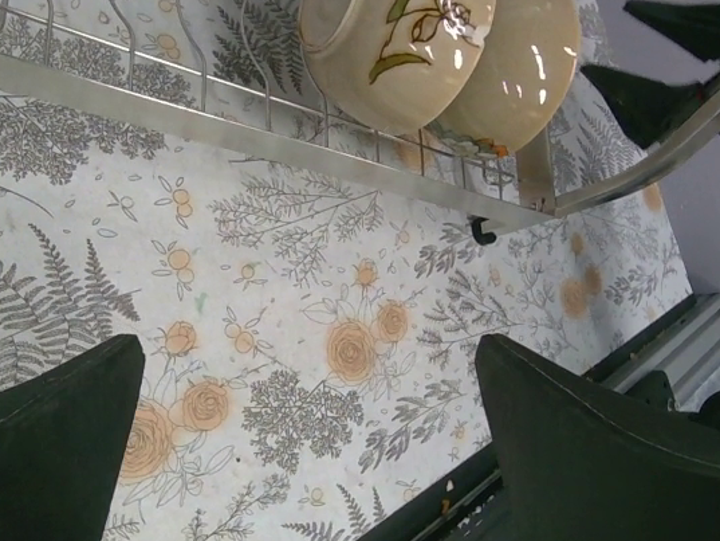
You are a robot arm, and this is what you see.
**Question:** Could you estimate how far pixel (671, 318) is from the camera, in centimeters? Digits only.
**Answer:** 65.9

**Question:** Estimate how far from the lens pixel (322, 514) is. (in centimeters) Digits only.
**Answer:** 34.4

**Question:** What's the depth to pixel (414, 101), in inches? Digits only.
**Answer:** 11.8

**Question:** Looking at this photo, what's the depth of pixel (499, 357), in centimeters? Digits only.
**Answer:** 13.4

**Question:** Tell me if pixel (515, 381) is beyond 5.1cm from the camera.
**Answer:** Yes.

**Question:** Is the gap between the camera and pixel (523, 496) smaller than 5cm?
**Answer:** No.

